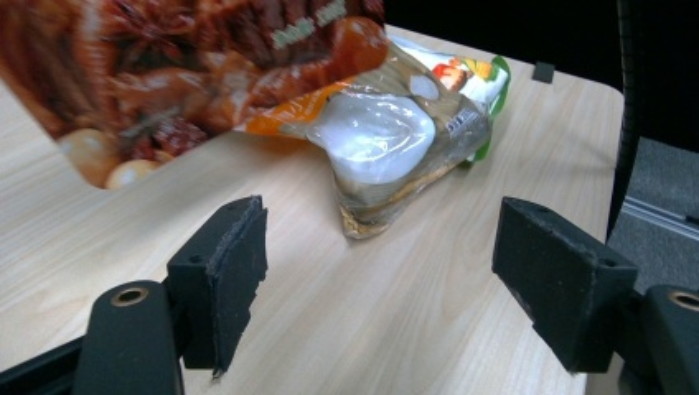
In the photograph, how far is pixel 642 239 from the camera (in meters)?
1.06

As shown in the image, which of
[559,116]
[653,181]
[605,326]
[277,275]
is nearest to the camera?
[605,326]

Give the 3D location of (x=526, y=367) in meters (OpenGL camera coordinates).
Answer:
(0.088, -0.084, -0.176)

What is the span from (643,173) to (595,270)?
1.58m

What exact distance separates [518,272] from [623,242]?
123.8cm

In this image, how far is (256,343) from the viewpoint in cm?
17.9

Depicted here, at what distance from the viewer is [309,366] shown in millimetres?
172

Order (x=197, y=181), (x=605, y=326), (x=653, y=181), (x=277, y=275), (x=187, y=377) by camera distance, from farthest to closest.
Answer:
(x=653, y=181), (x=197, y=181), (x=277, y=275), (x=187, y=377), (x=605, y=326)

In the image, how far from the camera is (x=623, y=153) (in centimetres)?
29.5

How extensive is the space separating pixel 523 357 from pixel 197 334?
0.556 ft

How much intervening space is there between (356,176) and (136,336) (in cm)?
16.5

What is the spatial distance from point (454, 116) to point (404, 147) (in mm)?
50

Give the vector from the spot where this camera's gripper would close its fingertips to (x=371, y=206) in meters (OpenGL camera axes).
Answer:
(0.004, 0.002, -0.107)

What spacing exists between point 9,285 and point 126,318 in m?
0.20

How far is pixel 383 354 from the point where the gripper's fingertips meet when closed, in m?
0.10

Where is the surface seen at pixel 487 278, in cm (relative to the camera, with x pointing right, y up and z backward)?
(8.1, -4.8, -21.1)

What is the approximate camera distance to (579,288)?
0.07 m

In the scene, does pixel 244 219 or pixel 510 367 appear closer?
pixel 244 219

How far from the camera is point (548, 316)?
79 millimetres

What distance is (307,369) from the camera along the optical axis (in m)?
0.17

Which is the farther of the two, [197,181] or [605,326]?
[197,181]

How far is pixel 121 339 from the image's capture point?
54 mm

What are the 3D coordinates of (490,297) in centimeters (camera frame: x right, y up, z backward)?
(8.0, -5.6, -20.2)

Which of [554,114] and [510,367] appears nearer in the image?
[510,367]

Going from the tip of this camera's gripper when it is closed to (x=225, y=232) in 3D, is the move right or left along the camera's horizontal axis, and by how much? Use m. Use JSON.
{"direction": "left", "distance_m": 0.037}

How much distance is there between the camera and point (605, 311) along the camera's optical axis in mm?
68

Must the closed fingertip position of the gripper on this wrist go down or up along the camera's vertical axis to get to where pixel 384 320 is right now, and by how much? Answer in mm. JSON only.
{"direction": "down", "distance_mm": 58}
